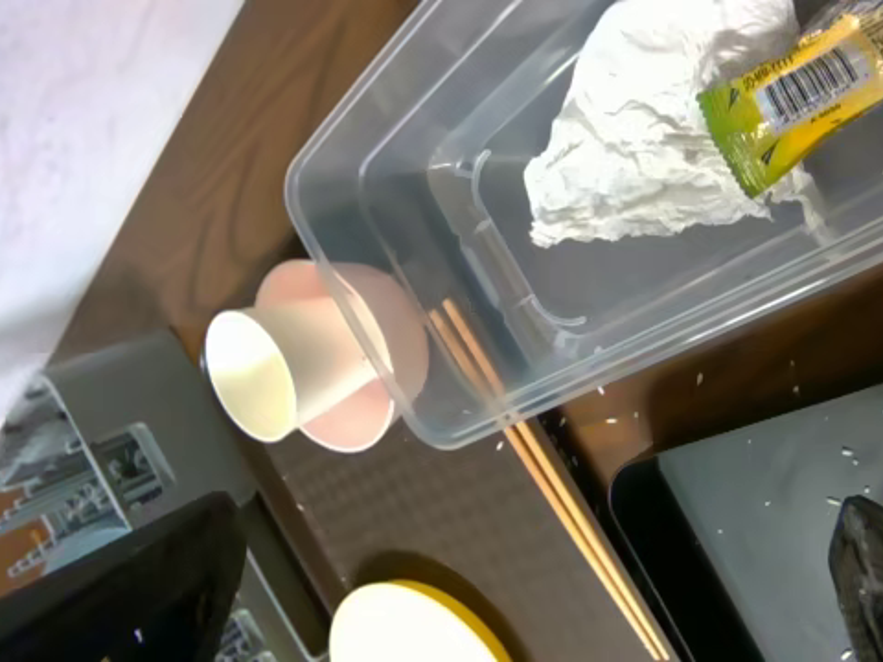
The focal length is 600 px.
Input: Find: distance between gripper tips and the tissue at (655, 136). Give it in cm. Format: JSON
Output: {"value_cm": 19}
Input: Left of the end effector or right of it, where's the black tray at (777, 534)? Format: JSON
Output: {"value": "right"}
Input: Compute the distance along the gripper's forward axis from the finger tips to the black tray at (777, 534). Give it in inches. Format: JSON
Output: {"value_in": 6}
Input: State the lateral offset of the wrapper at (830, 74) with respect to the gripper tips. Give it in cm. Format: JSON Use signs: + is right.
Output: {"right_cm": 9}
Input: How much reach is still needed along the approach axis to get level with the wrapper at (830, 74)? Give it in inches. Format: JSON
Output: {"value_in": 5}
